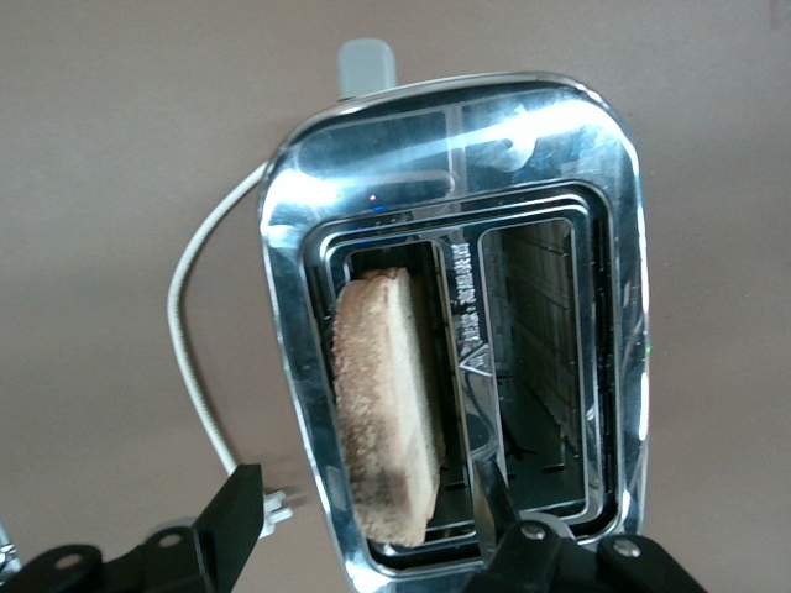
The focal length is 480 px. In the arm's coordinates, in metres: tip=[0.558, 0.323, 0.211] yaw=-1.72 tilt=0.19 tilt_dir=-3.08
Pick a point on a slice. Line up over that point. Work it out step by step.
Slice: at (380, 357)
Where the gripper would land: (369, 482)
Offset right in the picture ≈ 0.005 m
Offset up in the picture ≈ 0.045 m
Picture right, in the arm's axes = (cos(yaw), sin(yaw)) = (cos(-1.72), sin(-1.72)) = (-0.149, -0.989)
Picture up, in the arm's axes = (-sin(yaw), cos(yaw)) = (0.989, -0.149)
Move = offset right × picture right + offset up × picture up = 0.005 × (-0.149, -0.989) + 0.045 × (0.989, -0.149) = (0.044, -0.012) m
Goal = tip + move = (0.558, 0.323) + (0.044, -0.012) = (0.602, 0.311) m
Length of the move = √(0.044² + (-0.012)²) = 0.046 m
Already lined up (within 0.02 m)? 0.046 ≥ 0.02, so no
